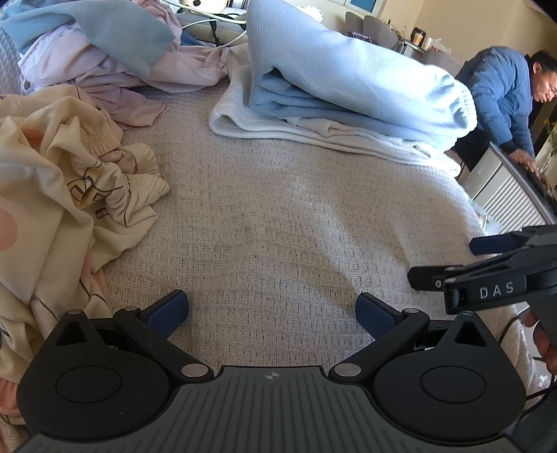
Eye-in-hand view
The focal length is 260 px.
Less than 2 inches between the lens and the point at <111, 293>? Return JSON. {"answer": false}
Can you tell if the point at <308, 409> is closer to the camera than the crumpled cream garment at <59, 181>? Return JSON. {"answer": true}
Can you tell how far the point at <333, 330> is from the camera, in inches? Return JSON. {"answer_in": 5.3}
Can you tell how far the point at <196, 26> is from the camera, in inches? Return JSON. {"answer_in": 14.8}
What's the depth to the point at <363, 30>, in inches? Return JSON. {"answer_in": 76.3}
